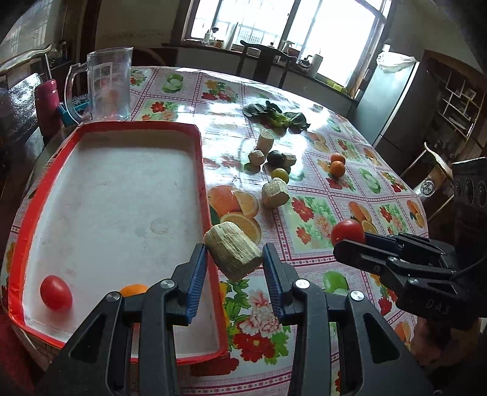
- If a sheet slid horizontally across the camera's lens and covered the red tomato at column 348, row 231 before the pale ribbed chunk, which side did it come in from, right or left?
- Right.
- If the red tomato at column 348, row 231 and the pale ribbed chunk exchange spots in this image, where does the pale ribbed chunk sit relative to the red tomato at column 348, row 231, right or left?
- Right.
